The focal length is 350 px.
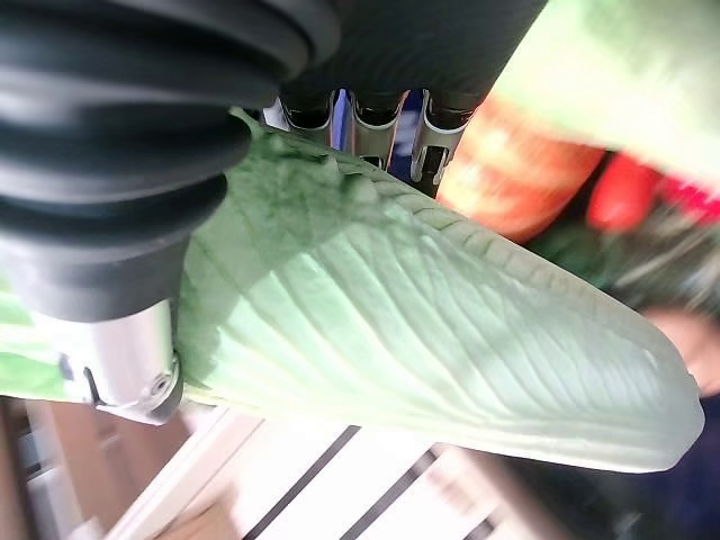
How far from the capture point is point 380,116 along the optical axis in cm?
11.2

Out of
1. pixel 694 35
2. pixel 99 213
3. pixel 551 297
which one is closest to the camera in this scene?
pixel 99 213

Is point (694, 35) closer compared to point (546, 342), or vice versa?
point (546, 342)

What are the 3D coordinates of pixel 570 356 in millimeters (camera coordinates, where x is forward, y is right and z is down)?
(114, 73, 22)

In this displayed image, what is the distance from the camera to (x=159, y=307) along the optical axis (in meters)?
0.072

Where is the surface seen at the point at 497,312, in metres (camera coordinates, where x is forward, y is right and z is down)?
(0.105, 0.046, 0.007)

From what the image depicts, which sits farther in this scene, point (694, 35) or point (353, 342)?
point (694, 35)

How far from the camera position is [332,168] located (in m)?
0.101

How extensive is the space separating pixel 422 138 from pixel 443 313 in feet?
0.219

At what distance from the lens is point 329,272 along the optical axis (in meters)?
0.096

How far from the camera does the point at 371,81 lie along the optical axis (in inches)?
3.02

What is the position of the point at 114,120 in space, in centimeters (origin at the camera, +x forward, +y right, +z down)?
(4.3, -2.7, -2.0)

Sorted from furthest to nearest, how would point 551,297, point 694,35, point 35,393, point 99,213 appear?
point 694,35, point 551,297, point 35,393, point 99,213

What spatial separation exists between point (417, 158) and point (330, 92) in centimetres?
5.8

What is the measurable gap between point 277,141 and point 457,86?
0.161ft

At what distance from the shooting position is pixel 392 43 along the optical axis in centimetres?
6.4

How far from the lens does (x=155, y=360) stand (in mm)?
81

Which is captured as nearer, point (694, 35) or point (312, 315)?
point (312, 315)

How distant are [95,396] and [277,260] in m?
0.052

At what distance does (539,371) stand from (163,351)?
10.7cm

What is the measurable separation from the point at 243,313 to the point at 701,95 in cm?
25.5

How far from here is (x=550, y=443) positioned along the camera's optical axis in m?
0.119

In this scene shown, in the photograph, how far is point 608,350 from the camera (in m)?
0.119
